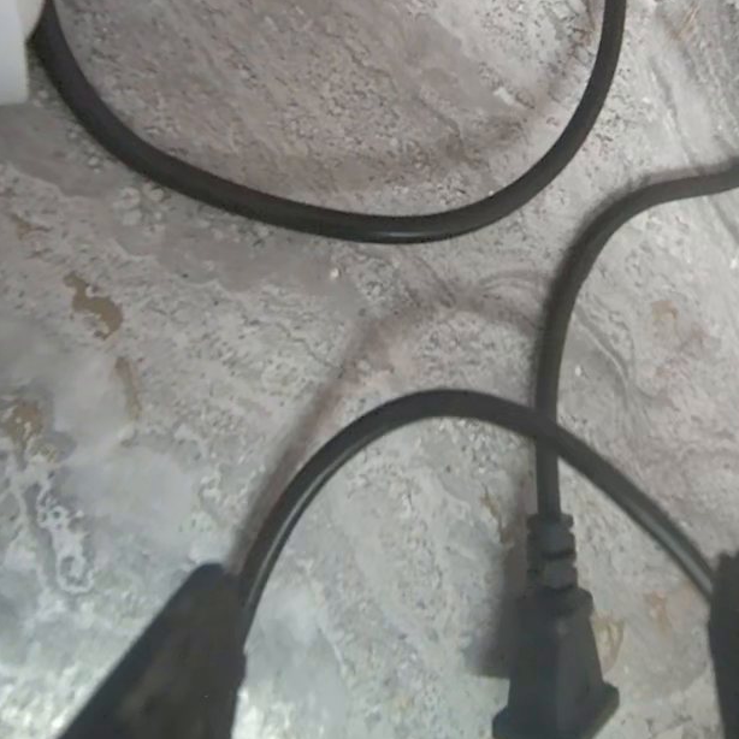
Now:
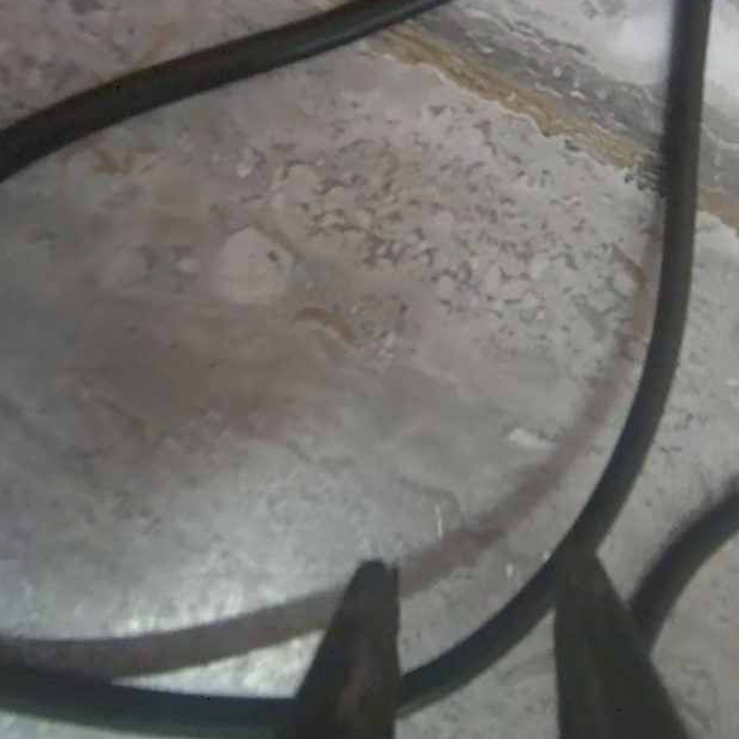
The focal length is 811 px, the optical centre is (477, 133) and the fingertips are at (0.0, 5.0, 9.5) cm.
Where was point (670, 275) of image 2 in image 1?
[611, 4]
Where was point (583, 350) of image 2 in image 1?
[547, 43]
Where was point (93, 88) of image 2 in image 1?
out of view
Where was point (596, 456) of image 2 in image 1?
[553, 126]
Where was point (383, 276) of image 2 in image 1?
out of view
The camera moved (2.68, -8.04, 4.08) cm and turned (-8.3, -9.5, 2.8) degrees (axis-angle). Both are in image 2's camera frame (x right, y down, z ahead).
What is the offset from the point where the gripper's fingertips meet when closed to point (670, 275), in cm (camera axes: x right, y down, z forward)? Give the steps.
In image 1: (611, 4)
Lens distortion: small
Without the rotation = (611, 4) rotated by (8.3, 9.5, -2.8) degrees = (752, -139)
Shift in y = -139 - 275 = -414 px
Pixels from centre = -139 - 133 = -272 px
Depth = (focal length * move down - pixels from centre * move ahead) / shift = (811 * (-8.04) - (-272) * 4.08) / (-414) = (-6520.44 - (-1109.76)) / (-414) = -5410.68 / (-414) = 13.1 cm
Right of the camera ≈ 3.1 cm
Down from the camera ≈ 2.1 cm
From the fingertips = (right, down, depth) - fingertips = (3.1, 2.1, 13.1) - (0.0, 5.0, 9.5) = (3.1, -2.9, 3.6) cm
Between the fingers? no
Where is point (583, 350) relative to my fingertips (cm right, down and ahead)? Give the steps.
In image 1: (547, 43)
Lens distortion: small
Without the rotation = (547, 43) rotated by (8.3, 9.5, -2.8) degrees = (682, -90)
Shift in y = -90 - 350 = -440 px
Pixels from centre = -90 - 133 = -223 px
Depth = (focal length * move down - pixels from centre * move ahead) / shift = (811 * (-8.04) - (-223) * 4.08) / (-440) = (-6520.44 - (-909.84)) / (-440) = -5610.6 / (-440) = 12.8 cm
Right of the camera ≈ 1.7 cm
Down from the camera ≈ 3.2 cm
From the fingertips = (right, down, depth) - fingertips = (1.7, 3.2, 12.8) - (0.0, 5.0, 9.5) = (1.7, -1.8, 3.3) cm
Between the fingers? no
